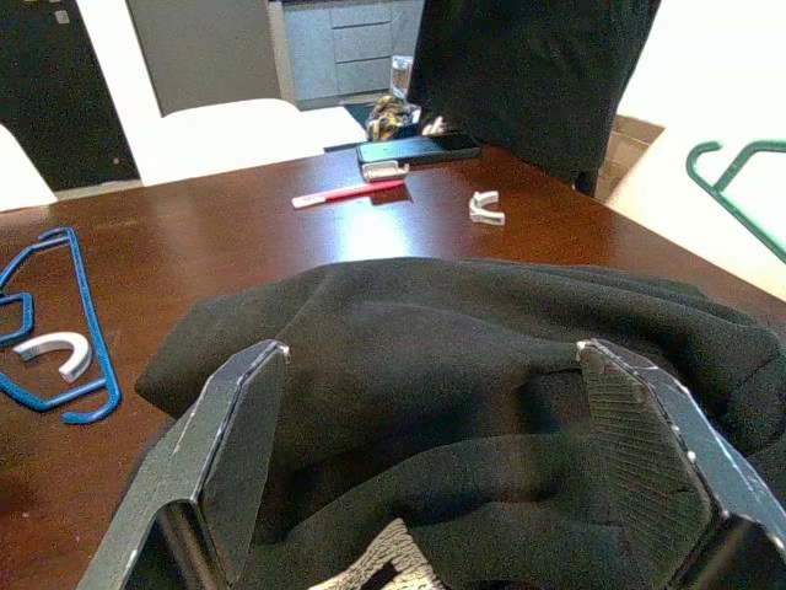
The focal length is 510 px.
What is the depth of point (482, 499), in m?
0.15
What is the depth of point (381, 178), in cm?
64.5
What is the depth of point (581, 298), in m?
0.18
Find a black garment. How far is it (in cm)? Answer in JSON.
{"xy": [547, 46], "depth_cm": 64.1}
